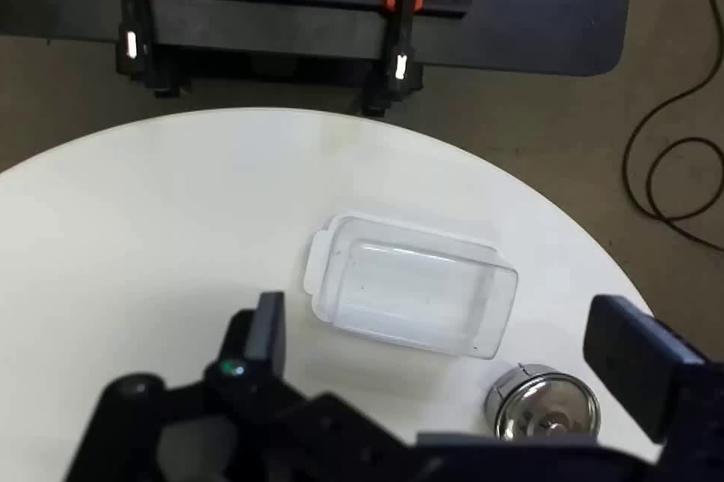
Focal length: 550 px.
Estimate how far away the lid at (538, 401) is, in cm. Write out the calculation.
True size ≈ 9.7 cm
Edge pixels: (486, 404), (595, 398)
Size in the image = √((595 − 486)² + (404 − 398)²) = 109 px
Depth = focal length × true size ÷ size in the image = 550 × 9.7 ÷ 109 = 48.9 cm
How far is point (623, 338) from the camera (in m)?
0.141
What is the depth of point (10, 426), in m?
0.501
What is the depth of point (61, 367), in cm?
49.5
